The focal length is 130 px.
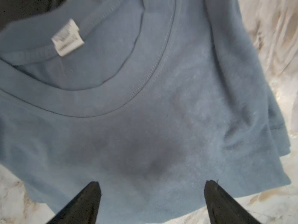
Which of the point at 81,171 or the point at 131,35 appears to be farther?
the point at 81,171

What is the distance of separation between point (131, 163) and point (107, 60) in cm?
9.8

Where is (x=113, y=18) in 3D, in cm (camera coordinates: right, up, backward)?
(-3.0, 7.3, -10.8)

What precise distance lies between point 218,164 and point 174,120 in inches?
2.41

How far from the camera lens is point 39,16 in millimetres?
114

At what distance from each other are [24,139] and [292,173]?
0.939ft

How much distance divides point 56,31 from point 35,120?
82mm

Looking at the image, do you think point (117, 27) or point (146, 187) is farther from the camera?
point (146, 187)

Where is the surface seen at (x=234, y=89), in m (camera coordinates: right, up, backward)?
(0.070, 0.017, -0.099)

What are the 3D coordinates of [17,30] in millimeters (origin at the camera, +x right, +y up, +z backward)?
(-114, 67, -116)

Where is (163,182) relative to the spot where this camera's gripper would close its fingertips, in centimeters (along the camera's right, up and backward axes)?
(1.1, -1.7, -3.6)

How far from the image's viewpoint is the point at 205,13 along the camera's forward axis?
0.307ft

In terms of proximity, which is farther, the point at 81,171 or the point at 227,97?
the point at 81,171

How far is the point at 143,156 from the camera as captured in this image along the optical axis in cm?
13.0

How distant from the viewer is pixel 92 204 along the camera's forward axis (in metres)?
0.080

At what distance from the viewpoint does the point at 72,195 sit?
0.463ft

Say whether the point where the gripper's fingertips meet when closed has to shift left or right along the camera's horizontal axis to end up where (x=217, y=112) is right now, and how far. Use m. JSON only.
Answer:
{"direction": "right", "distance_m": 0.059}

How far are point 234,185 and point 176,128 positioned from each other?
0.082m

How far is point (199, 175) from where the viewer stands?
0.412 feet

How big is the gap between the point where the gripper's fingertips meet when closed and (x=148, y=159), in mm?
37

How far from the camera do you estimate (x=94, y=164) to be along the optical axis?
0.135 metres

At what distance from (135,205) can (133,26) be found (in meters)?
0.165

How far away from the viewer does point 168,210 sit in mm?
134

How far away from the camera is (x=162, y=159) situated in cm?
12.8

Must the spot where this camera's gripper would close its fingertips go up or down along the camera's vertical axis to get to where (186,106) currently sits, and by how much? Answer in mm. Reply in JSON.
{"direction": "up", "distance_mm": 58}
